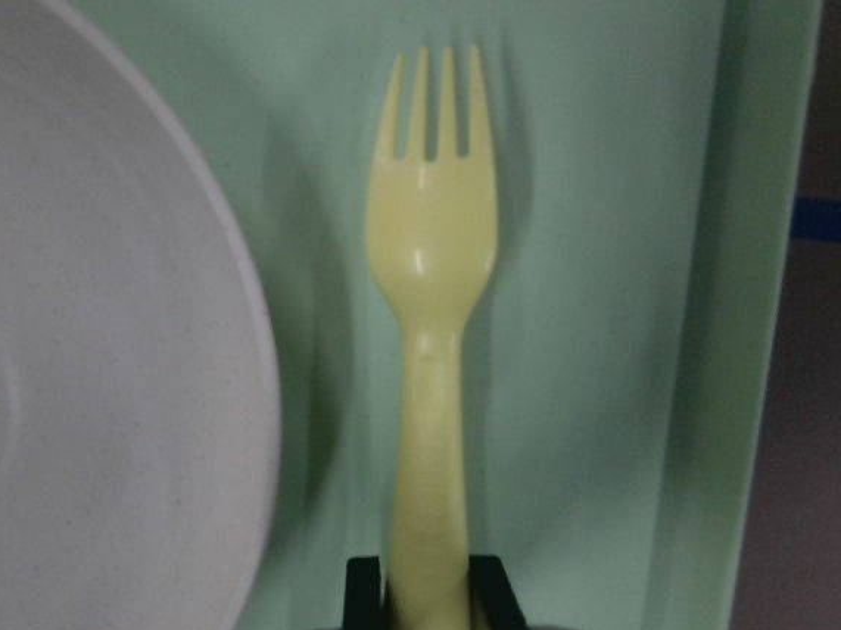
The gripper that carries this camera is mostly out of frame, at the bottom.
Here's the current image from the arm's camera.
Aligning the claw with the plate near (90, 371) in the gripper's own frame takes 0.078 metres left and 0.054 metres up.
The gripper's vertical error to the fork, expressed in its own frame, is 0.090 metres up.
